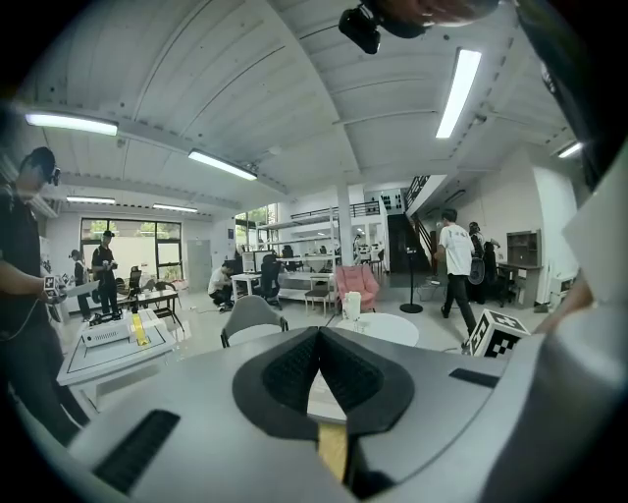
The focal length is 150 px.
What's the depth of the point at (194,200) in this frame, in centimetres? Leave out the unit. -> 312.3
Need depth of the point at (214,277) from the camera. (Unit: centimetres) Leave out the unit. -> 293.8
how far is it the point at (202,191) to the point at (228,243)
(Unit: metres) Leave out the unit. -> 2.273
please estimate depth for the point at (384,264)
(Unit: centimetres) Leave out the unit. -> 458.8
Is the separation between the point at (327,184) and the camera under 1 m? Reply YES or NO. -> NO.
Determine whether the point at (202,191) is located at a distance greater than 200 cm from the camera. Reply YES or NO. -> YES.
